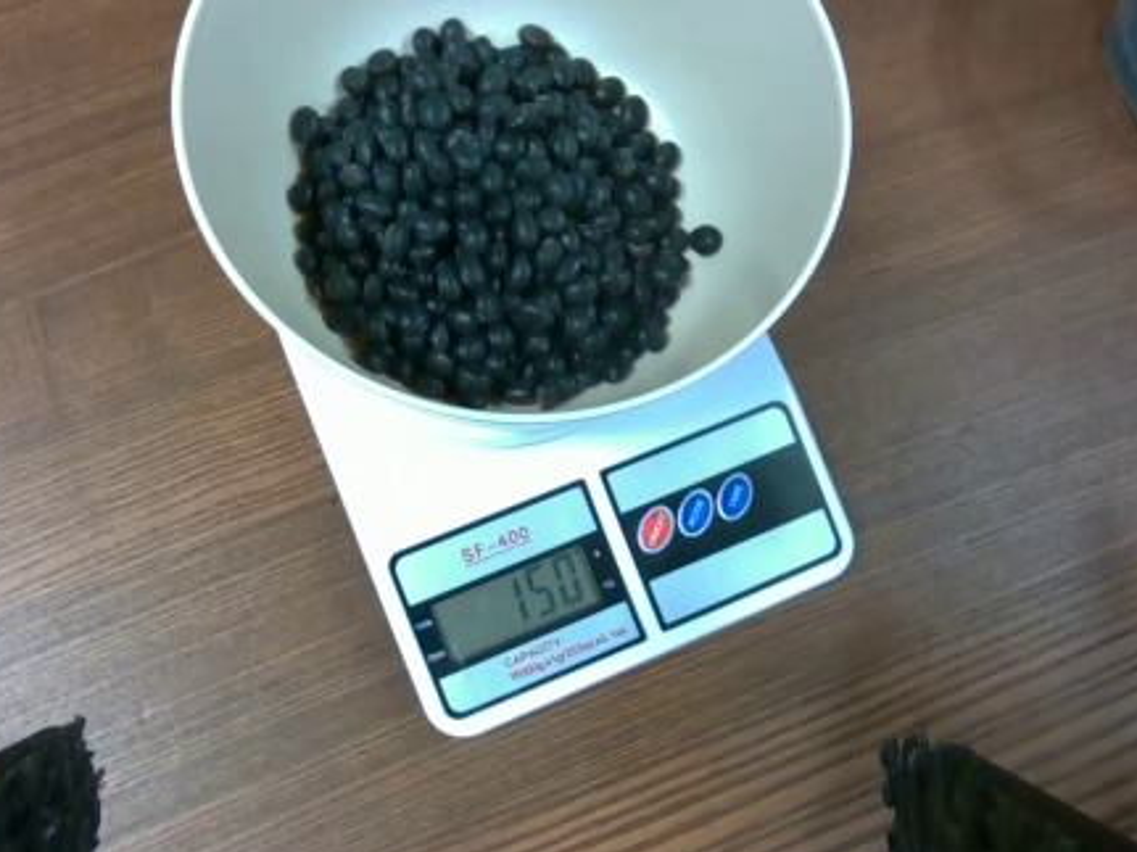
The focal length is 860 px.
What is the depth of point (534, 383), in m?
0.250
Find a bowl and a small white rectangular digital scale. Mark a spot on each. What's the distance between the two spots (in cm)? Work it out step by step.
Bowl: pixel (732, 67), depth ≈ 25.1 cm
Small white rectangular digital scale: pixel (573, 544), depth ≈ 27.4 cm
Difference in the image plane ≈ 14.9 cm
Depth difference = 27.4 - 25.1 = 2.3 cm
Straight-line distance = √(difference in the image plane² + depth difference²) = √(14.9² + 2.3²) = 15.1 cm
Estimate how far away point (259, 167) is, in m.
0.244
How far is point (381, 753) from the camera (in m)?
0.278
